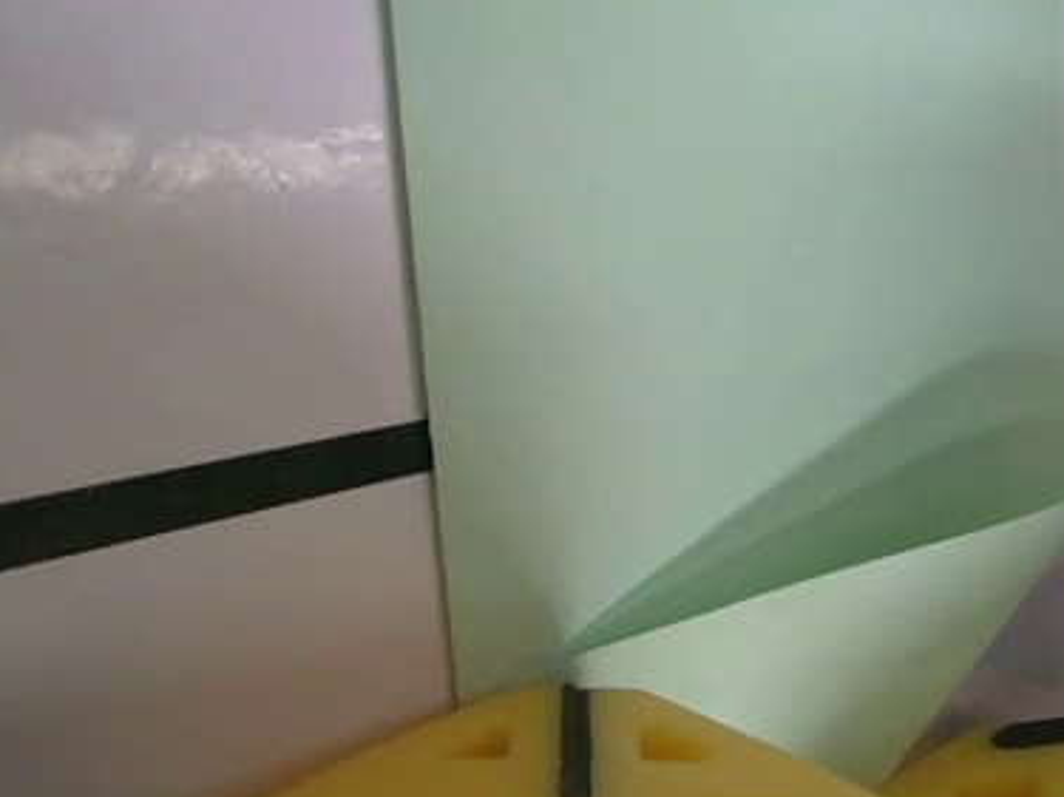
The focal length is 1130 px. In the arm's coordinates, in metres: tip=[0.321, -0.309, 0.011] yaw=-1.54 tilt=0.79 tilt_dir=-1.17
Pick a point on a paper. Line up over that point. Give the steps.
Paper: pixel (776, 392)
Going straight down, the gripper lands at: (548, 728)
Error right in the picture ≈ 0.029 m
Error up in the picture ≈ 0.025 m
Picture right, in the arm's axes = (cos(yaw), sin(yaw)) = (cos(-1.54), sin(-1.54)) = (0.031, -1.000)
Picture up, in the arm's axes = (-sin(yaw), cos(yaw)) = (1.000, 0.031)
Move = error right * picture right + error up * picture up = 0.029 * (0.031, -1.000) + 0.025 * (1.000, 0.031) = (0.026, -0.028) m
Goal = tip + move = (0.321, -0.309) + (0.026, -0.028) = (0.347, -0.337) m
Length of the move = sqrt(0.026^2 + (-0.028)^2) = 0.038 m
Already lined up (within 0.02 m)? 0.038 >= 0.02, so no
